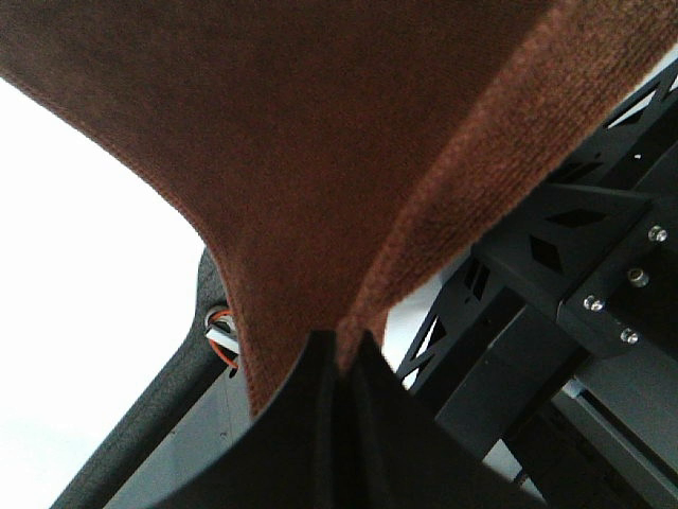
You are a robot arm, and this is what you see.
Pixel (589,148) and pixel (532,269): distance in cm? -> 15
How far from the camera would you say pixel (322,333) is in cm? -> 11
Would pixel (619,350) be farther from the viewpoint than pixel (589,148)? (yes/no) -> No
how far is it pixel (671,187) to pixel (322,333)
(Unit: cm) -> 33
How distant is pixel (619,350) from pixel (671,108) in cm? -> 17
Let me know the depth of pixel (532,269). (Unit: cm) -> 34
